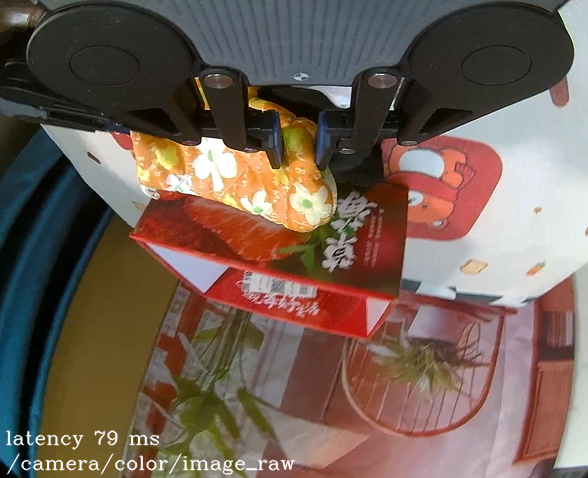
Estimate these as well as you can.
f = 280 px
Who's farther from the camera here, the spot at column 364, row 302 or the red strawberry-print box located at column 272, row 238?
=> The spot at column 364, row 302 is the farther one.
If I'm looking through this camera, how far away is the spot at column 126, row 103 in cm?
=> About 6.1 centimetres.
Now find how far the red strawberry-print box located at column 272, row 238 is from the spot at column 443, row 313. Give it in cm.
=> approx 58.6 centimetres
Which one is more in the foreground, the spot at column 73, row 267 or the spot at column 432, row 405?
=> The spot at column 432, row 405, it seems.
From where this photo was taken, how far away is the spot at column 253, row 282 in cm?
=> Roughly 49.4 centimetres from the viewpoint.
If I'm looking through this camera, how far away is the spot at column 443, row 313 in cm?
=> Its depth is about 63.8 centimetres.
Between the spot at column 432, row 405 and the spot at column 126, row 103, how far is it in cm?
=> I get 74.9 centimetres.
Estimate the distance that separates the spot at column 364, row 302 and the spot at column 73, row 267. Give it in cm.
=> Looks like 76.9 centimetres.
